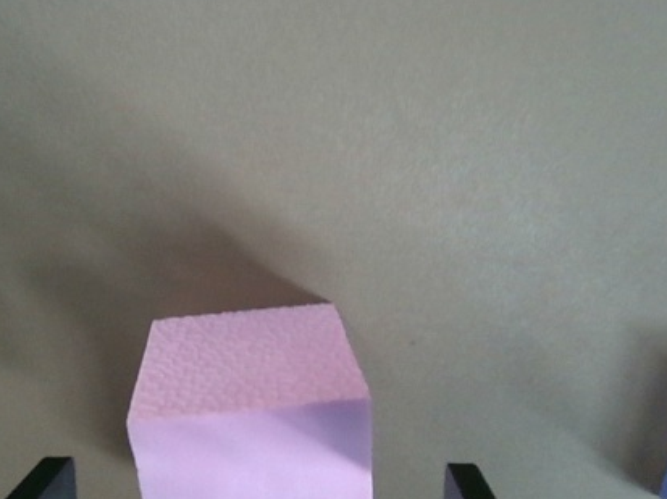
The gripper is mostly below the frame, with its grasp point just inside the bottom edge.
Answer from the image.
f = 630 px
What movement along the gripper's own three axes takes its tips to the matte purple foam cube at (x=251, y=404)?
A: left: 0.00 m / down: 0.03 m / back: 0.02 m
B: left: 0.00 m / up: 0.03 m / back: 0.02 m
B
